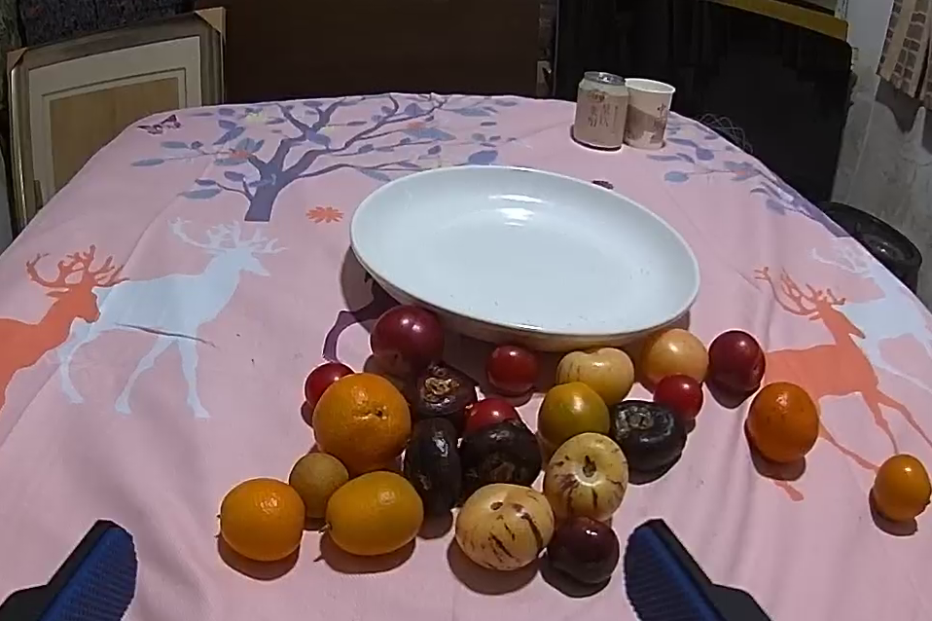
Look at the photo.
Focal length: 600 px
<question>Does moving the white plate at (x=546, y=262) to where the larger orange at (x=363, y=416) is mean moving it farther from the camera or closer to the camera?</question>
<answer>closer</answer>
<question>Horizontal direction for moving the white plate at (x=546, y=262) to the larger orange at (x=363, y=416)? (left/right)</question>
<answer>left</answer>
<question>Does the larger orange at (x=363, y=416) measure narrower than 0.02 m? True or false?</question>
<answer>False</answer>
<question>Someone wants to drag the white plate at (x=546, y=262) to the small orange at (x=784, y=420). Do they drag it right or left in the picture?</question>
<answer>right</answer>
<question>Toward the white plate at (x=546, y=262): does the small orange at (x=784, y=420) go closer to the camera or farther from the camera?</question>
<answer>farther</answer>
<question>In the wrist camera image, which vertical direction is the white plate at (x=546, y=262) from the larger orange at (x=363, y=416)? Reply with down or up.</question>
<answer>up</answer>
